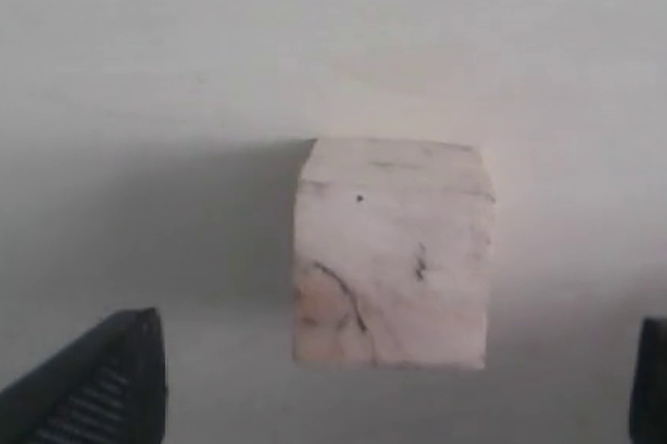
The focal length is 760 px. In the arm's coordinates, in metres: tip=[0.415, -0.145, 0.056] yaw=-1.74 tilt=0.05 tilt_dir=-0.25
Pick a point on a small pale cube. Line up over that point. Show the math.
Small pale cube: pixel (393, 215)
Going straight down, the gripper lands at: (406, 266)
Offset right in the image ≈ -0.003 m
Offset up in the image ≈ 0.010 m
Image right, in the arm's axes = (cos(yaw), sin(yaw)) = (cos(-1.74), sin(-1.74)) = (-0.168, -0.986)
Image up, in the arm's axes = (-sin(yaw), cos(yaw)) = (0.986, -0.168)
Move = offset right × image right + offset up × image up = -0.003 × (-0.168, -0.986) + 0.010 × (0.986, -0.168) = (0.010, 0.001) m
Goal = tip + move = (0.415, -0.145) + (0.010, 0.001) = (0.425, -0.144) m
Distance to move = √(0.010² + 0.001²) = 0.010 m
Lined up before moving (within 0.02 m)? 0.010 < 0.02, so yes
